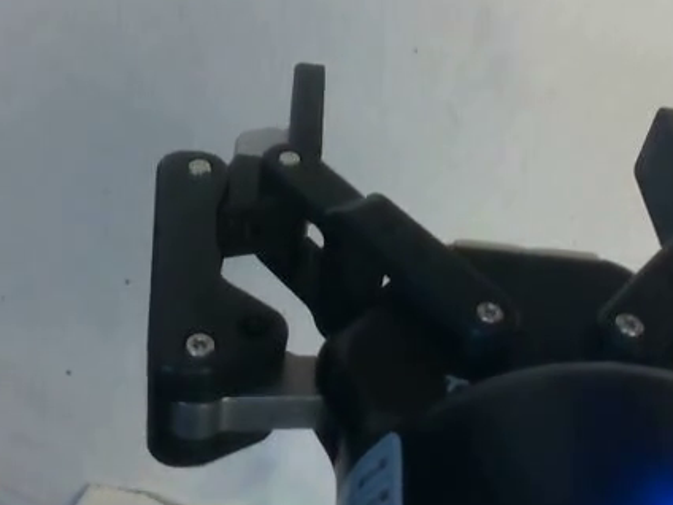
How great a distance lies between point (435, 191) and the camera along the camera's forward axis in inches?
17.95

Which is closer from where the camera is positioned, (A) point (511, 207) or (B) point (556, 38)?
(B) point (556, 38)

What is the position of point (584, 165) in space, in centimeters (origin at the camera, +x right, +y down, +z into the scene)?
(11.4, -4.0, 44.0)

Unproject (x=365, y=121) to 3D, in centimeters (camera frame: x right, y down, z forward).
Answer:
(1.3, -5.9, 43.2)

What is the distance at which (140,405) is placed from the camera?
582mm

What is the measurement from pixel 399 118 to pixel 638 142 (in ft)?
0.35

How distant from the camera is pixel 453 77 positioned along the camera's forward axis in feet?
1.36

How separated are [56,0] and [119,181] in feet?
0.31

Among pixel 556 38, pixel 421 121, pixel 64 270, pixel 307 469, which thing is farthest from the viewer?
pixel 307 469

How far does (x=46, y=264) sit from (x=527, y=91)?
0.857 ft

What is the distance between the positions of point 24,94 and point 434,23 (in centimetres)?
18.5

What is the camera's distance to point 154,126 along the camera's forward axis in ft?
1.46

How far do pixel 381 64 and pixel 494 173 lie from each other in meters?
0.08

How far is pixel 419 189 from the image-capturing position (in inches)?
17.96

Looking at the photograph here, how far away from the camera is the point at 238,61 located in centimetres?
41.7

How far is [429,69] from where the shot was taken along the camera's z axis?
0.41 meters

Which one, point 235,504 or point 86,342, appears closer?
point 86,342

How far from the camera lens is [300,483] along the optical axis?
0.61m

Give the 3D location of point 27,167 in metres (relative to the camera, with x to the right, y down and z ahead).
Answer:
(-0.146, -0.040, 0.465)

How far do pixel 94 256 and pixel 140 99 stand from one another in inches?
4.09

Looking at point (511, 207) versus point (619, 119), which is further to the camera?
point (511, 207)

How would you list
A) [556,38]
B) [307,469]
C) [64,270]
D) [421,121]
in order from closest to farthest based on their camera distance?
1. [556,38]
2. [421,121]
3. [64,270]
4. [307,469]

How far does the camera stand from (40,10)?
1.341 feet
